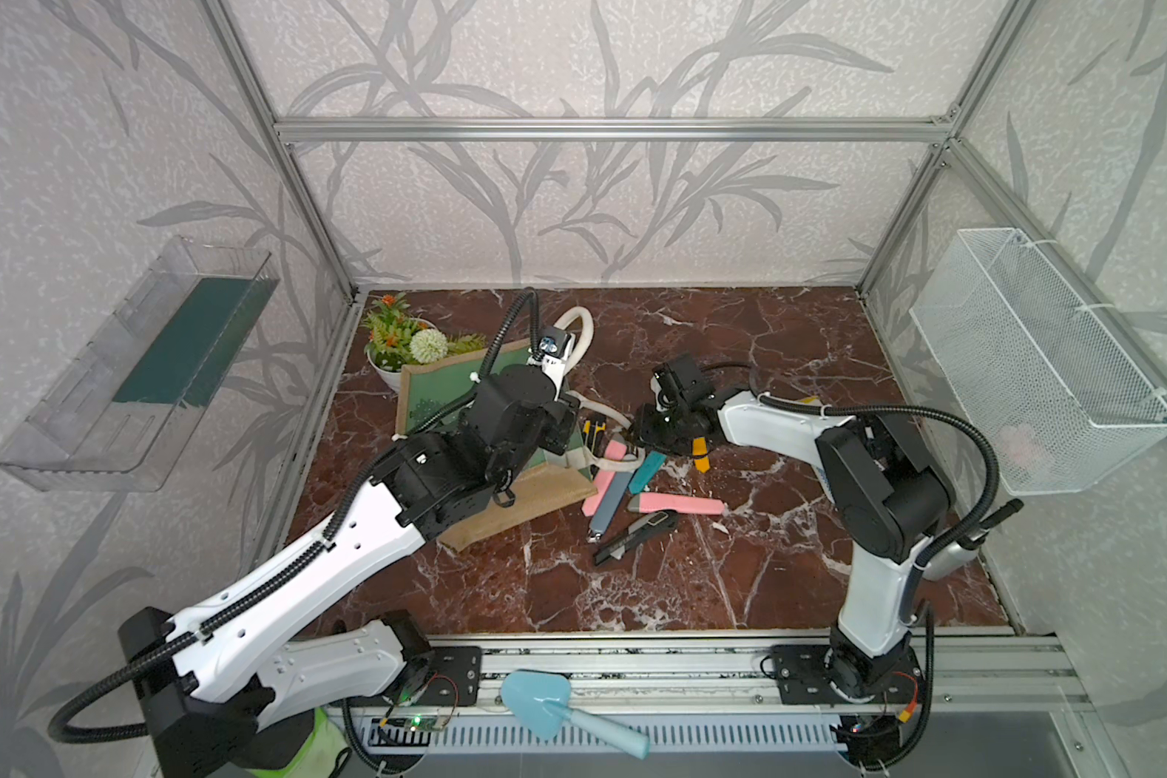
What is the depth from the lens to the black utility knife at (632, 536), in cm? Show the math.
Edge pixels: (591, 561), (673, 511)
Physical span ≈ 15.3 cm
Span in pixels = √((673 - 591)² + (561 - 511)²) = 96 px
Focal length ≈ 540 px
Depth = focal length × physical span / span in pixels = 540 × 15.3 / 96 = 86.1 cm
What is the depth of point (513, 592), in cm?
82.5
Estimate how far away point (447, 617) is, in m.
0.803
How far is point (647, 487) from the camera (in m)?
0.932
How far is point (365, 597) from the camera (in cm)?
82.7
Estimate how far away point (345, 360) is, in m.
1.117
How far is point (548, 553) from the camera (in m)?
0.862
